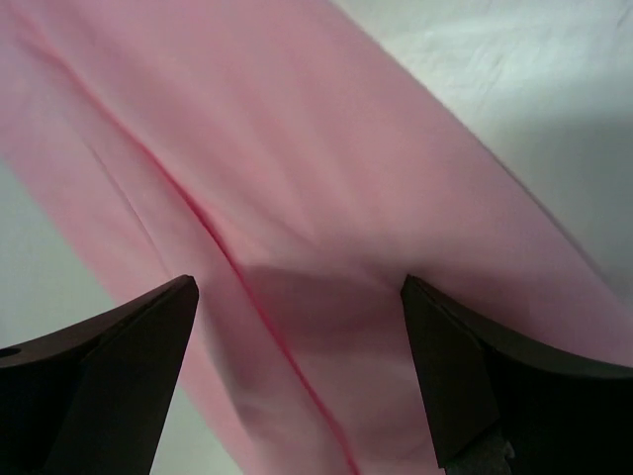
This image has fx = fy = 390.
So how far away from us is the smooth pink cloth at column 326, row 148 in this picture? 14.5cm
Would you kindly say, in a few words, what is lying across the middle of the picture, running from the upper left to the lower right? A folded pink cloth
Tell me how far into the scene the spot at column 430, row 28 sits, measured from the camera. 12.0cm
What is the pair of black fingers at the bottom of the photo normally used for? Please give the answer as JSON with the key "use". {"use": "gripping and holding objects"}
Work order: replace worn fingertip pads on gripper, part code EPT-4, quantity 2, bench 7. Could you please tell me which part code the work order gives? The part code given in the work order is EPT-4.
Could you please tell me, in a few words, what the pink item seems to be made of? Soft fabric
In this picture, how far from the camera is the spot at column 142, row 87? 18.3cm
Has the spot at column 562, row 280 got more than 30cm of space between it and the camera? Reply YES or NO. NO
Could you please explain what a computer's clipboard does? A clipboard temporarily holds copied or cut data so that it can be pasted somewhere else.
